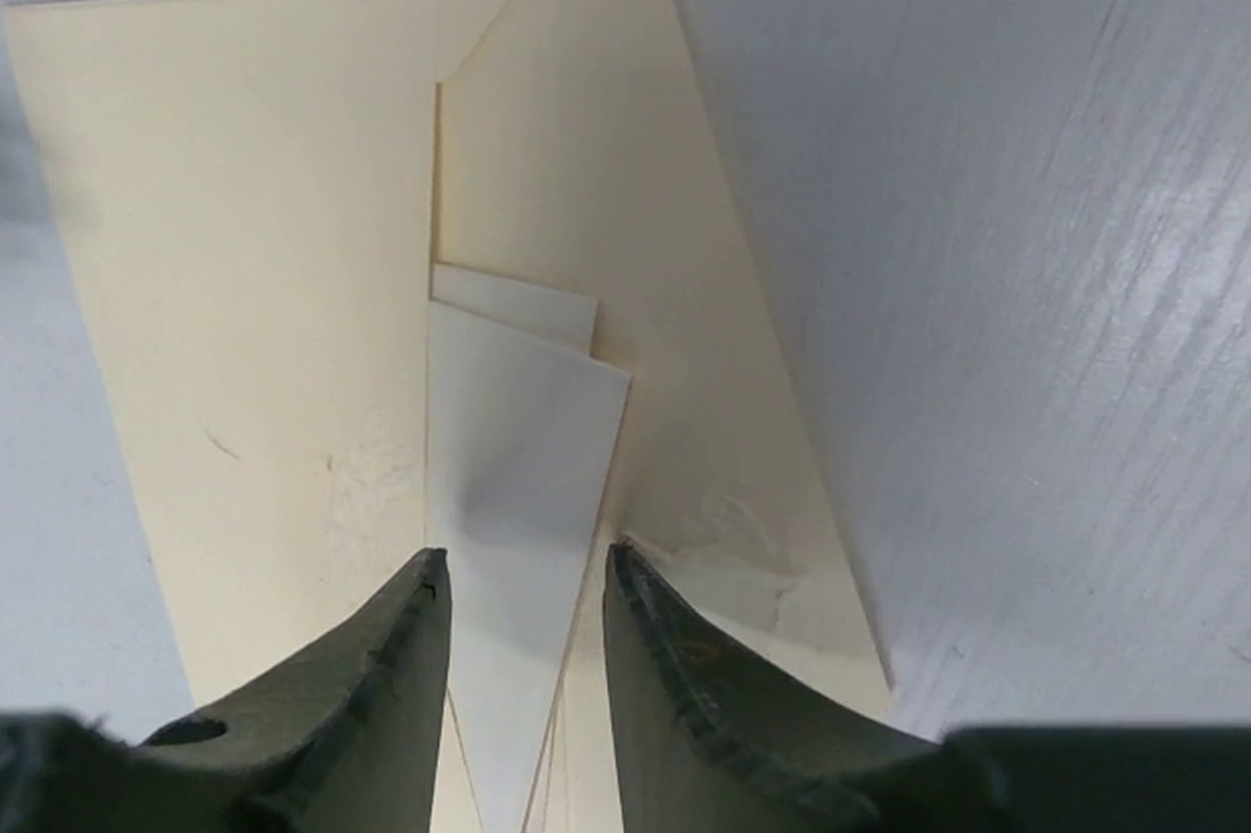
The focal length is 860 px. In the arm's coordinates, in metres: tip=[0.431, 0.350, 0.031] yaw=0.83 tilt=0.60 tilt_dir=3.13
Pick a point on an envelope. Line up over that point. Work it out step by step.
Envelope: pixel (268, 168)
Where the gripper would land: (542, 538)
Offset right in the image ≈ -0.052 m
Offset up in the image ≈ 0.062 m
Image right, in the arm's axes = (cos(yaw), sin(yaw)) = (cos(0.83), sin(0.83)) = (0.675, 0.738)
Image up, in the arm's axes = (-sin(yaw), cos(yaw)) = (-0.738, 0.675)
Move = offset right × image right + offset up × image up = -0.052 × (0.675, 0.738) + 0.062 × (-0.738, 0.675) = (-0.081, 0.003) m
New position = tip + move = (0.431, 0.350) + (-0.081, 0.003) = (0.350, 0.353) m
Distance to move = √((-0.081)² + 0.003²) = 0.081 m
Lined up before the move (within 0.02 m)? 0.081 ≥ 0.02, so no
